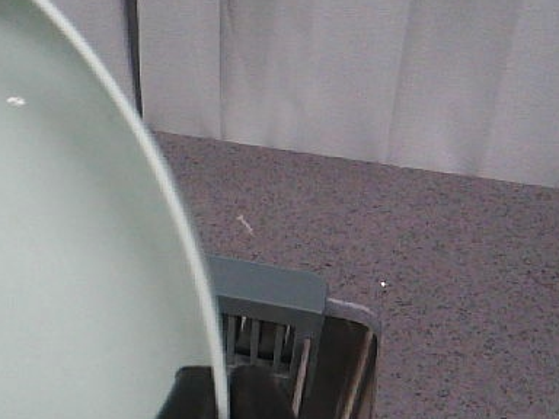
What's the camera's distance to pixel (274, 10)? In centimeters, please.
57.1cm.
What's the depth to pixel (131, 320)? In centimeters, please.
13.6cm.
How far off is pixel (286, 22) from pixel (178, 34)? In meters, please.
0.086m.
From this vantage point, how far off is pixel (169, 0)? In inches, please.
22.0in.
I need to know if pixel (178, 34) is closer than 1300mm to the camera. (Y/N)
Y.
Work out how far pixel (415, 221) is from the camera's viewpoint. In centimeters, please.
56.0cm.
